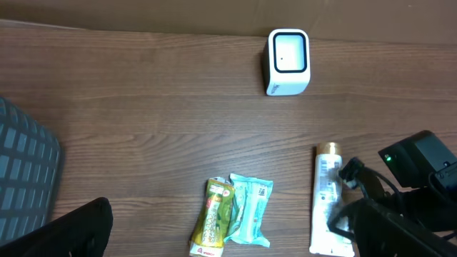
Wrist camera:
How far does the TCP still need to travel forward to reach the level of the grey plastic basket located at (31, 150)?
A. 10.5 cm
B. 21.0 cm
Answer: B.
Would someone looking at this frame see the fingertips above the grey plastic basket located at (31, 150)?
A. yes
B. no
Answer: B.
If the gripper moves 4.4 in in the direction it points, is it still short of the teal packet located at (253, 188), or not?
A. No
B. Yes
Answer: B.
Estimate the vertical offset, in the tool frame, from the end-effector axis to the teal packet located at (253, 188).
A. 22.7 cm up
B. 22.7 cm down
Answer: B.
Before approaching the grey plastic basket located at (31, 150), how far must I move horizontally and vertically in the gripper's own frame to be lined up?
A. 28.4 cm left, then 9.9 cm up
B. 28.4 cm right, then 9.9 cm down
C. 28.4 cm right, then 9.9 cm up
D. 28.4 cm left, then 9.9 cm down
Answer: D.
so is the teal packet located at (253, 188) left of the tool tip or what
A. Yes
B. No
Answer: B.
